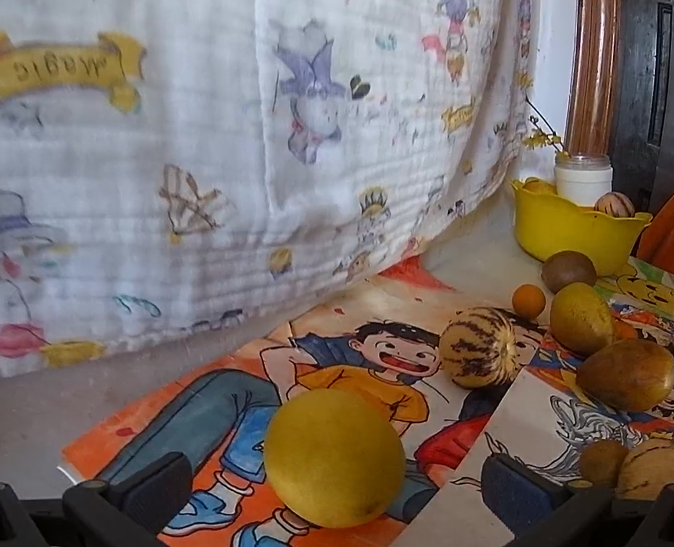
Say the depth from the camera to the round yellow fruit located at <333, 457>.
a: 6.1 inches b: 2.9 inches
a: 6.1 inches
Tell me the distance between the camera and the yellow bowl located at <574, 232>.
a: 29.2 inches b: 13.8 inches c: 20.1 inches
c: 20.1 inches
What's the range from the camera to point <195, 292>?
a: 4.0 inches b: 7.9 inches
b: 7.9 inches
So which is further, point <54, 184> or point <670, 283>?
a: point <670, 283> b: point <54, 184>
a: point <670, 283>
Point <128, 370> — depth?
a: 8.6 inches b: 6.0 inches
a: 8.6 inches
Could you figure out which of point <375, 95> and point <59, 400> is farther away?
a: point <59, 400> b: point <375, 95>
b: point <375, 95>
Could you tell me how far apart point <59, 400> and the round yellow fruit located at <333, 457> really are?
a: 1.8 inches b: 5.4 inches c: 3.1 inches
b: 5.4 inches
